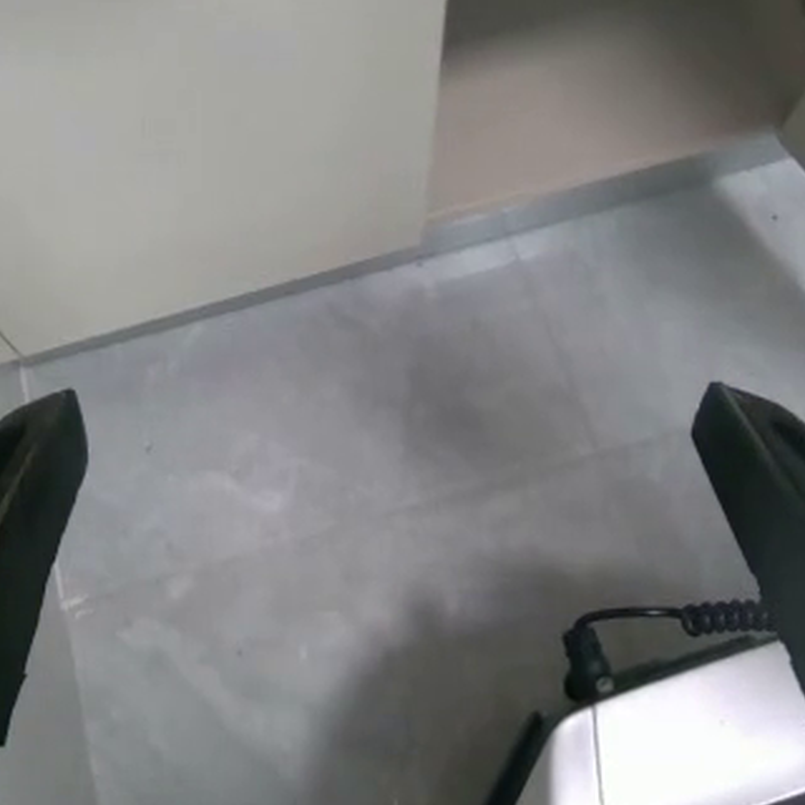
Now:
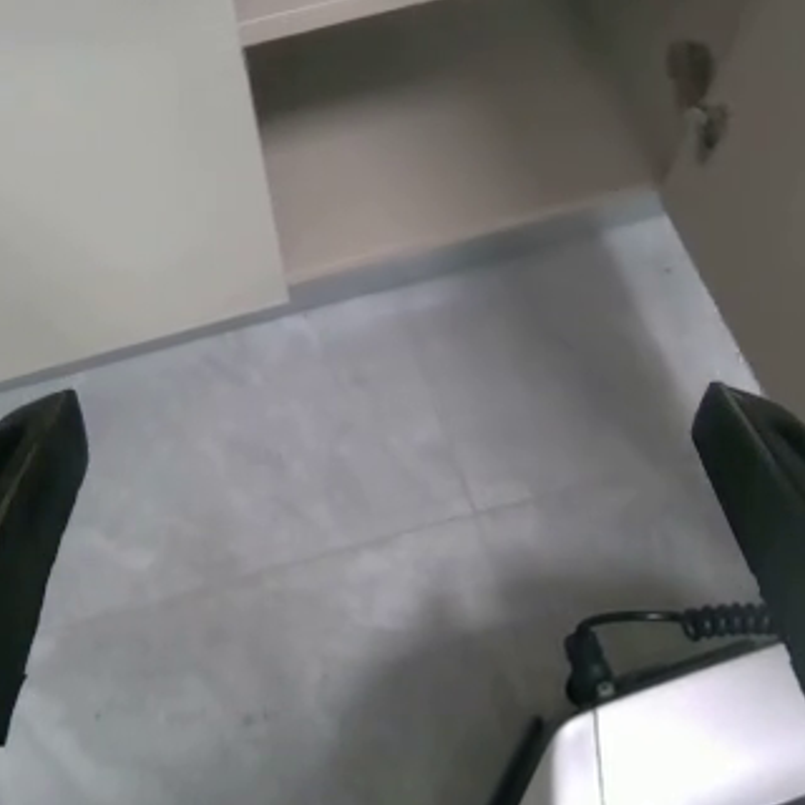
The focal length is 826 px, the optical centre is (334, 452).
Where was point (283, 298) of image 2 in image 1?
[415, 240]
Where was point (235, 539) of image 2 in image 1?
[365, 481]
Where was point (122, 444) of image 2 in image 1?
[246, 389]
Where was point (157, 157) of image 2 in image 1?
[347, 80]
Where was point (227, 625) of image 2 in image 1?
[362, 564]
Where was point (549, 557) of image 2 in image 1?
[677, 495]
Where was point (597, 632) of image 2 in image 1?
on the gripper
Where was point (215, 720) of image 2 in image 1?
[356, 657]
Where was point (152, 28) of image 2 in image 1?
out of view
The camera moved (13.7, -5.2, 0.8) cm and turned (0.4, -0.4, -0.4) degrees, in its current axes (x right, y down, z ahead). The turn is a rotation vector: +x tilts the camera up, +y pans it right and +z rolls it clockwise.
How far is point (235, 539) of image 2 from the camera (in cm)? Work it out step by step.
Match in image 1: (365, 481)
Lens distortion: small
With the camera's turn undone = (365, 481) rotated by (-0.4, 0.4, 0.4) degrees = (371, 487)
Disparity in x = 371 - 235 = 136 px
Pixels from centre = 371 - 334 = 37 px
Depth = (focal length * move right - pixels from centre * move ahead) / disparity = (826 * 13.7 - 37 * 0.8) / 136 = (11316.2 - 29.6) / 136 = 11286.6 / 136 = 83.0 cm
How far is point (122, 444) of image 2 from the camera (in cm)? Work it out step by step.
Match in image 1: (246, 389)
Lens distortion: small
With the camera's turn undone = (246, 389) rotated by (-0.4, 0.4, 0.4) degrees = (252, 394)
Disparity in x = 252 - 122 = 130 px
Pixels from centre = 252 - 334 = -82 px
Depth = (focal length * move right - pixels from centre * move ahead) / disparity = (826 * 13.7 - (-82) * 0.8) / 130 = (11316.2 - (-65.6)) / 130 = 11381.8 / 130 = 87.6 cm
